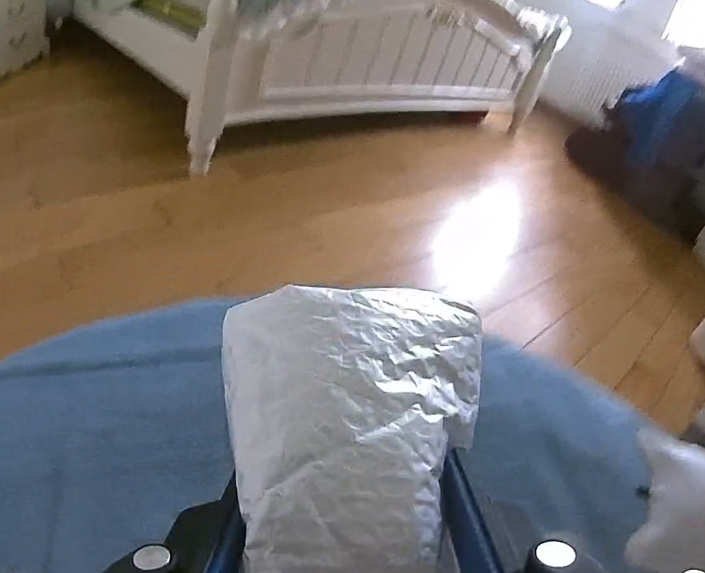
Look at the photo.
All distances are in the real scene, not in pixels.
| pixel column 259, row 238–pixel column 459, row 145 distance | 124.3 cm |
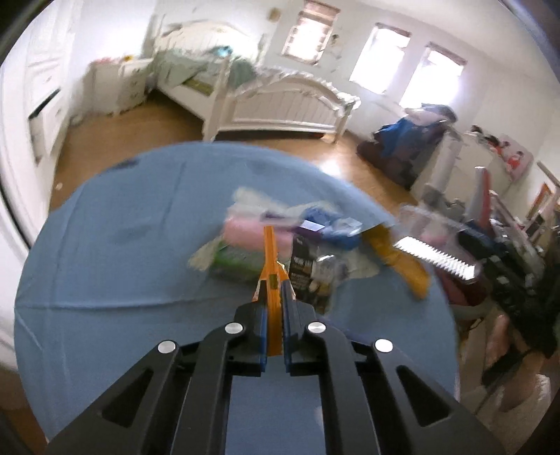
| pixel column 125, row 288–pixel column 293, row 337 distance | 14.6 cm |
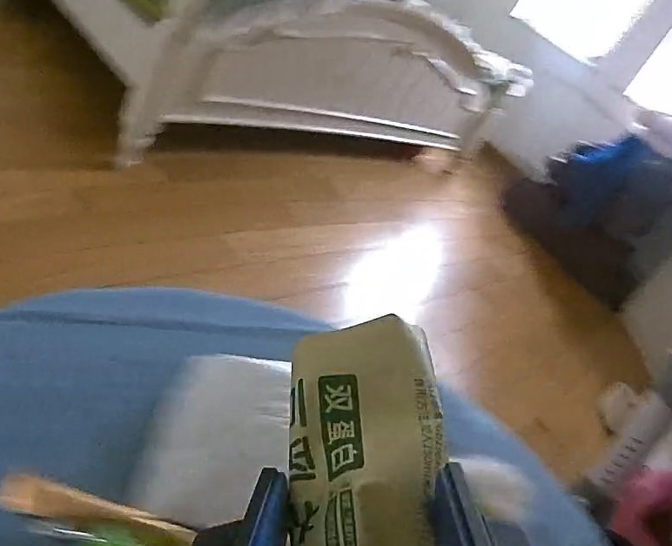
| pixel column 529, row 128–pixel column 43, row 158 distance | 305.1 cm |
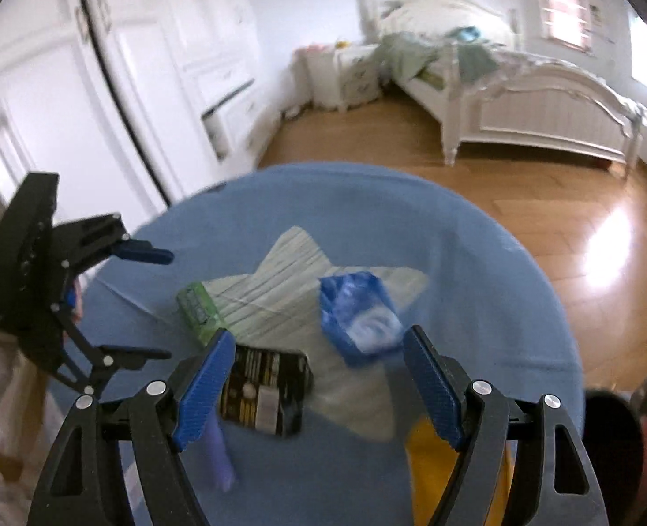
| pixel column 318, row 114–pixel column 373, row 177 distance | 228.8 cm |
